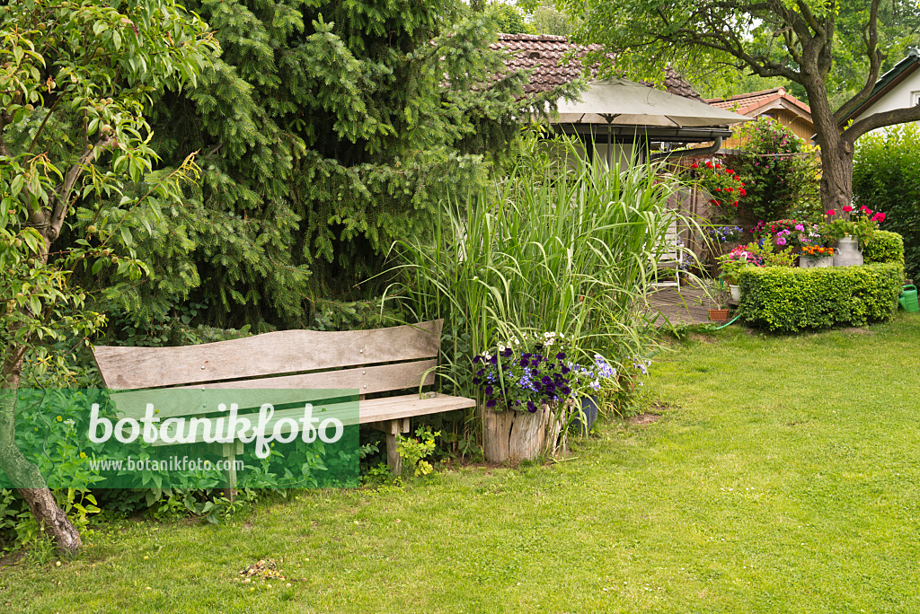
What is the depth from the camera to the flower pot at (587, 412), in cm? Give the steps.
Edge pixels: (595, 396), (579, 434)
Real size across the view ≈ 28.1 cm
Size in pixels = √((595 - 579)² + (434 - 396)²) = 41 px
Focal length ≈ 730 px
Distance from the camera = focal length × real size / size in pixels = 730 × 28.1 / 41 = 500.3 cm
